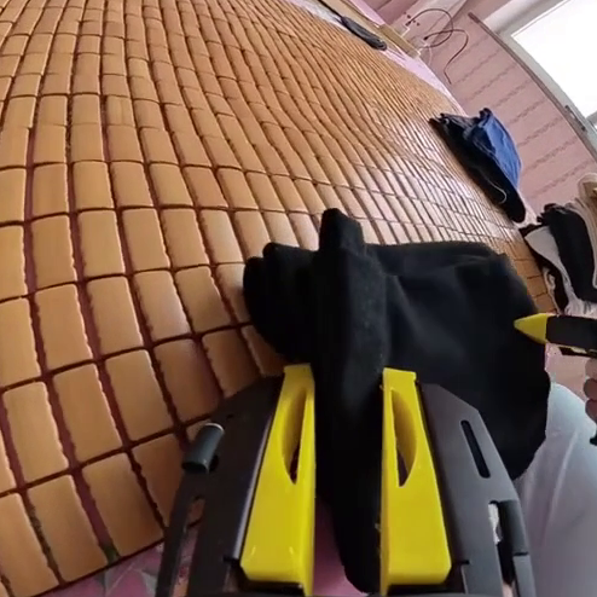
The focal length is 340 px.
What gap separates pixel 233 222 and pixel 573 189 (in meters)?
1.742

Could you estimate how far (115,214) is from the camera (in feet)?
0.575

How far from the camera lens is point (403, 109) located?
61.8cm

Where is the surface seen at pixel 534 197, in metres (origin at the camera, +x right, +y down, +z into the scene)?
(1.128, -0.553, 1.396)

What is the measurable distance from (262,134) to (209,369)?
0.229 m

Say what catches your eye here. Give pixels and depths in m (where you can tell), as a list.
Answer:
- black pants [430, 305]
- bamboo mat [15, 196]
- blue garment [486, 148]: 0.640 m

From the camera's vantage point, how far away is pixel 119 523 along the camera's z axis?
0.108 metres

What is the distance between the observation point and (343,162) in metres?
0.354

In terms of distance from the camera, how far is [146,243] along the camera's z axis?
179mm

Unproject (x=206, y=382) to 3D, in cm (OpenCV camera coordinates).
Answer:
(-4.6, 3.9, 16.0)

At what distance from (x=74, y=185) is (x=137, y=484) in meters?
0.159

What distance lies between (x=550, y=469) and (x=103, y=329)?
45.3cm

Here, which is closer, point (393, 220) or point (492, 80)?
point (393, 220)

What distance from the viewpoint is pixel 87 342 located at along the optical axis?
13.9cm

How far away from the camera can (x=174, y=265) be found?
0.600 ft

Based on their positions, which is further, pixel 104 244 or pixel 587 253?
pixel 587 253

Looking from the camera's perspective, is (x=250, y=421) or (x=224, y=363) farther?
(x=224, y=363)

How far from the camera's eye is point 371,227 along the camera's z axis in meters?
0.316
